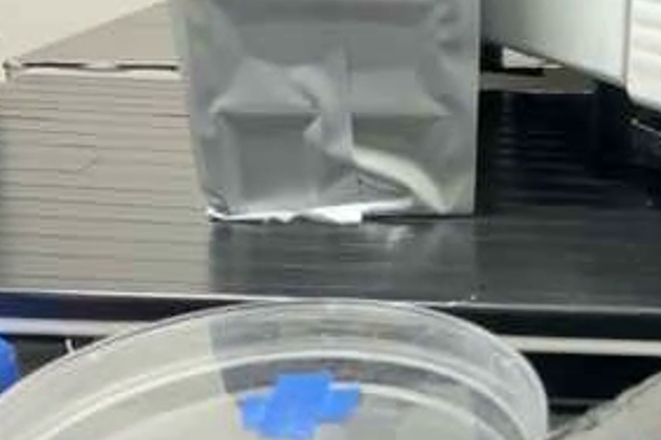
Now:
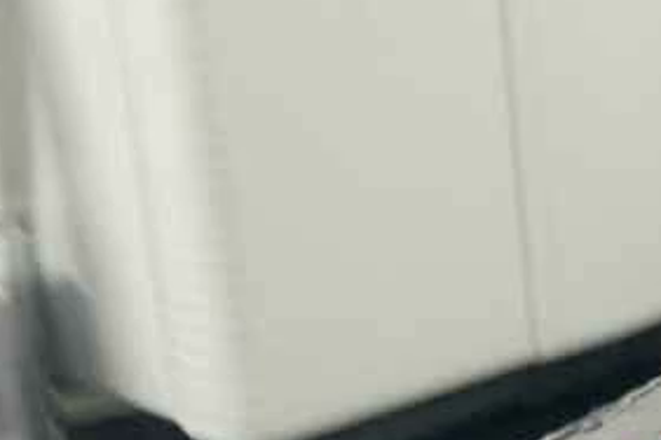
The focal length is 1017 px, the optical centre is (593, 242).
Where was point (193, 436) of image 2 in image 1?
[638, 101]
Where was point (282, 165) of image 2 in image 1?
out of view
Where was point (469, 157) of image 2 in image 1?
out of view
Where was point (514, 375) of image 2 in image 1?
out of view
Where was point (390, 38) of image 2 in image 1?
out of view
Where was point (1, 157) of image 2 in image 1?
out of view
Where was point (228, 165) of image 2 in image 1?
out of view
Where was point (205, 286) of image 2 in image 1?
out of view
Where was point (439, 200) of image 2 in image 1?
out of view
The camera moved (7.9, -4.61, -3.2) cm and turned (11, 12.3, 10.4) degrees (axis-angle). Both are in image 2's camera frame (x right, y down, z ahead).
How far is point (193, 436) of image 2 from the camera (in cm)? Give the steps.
In image 1: (638, 101)
Lens distortion: small
With the camera's turn undone = (638, 101) rotated by (-11, -12.3, -10.4) degrees = (410, 310)
Parallax in x = 410 - 193 = 217 px
Pixels from centre = 410 - 593 = -183 px
Depth = (focal length * move right - pixels from centre * move ahead) / parallax = (1017 * 7.9 - (-183) * (-3.2)) / 217 = (8034.3 - 585.6) / 217 = 7448.7 / 217 = 34.3 cm
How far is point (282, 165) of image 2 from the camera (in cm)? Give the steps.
In image 1: out of view, so can't triangulate
Estimated depth ~ 33.2 cm
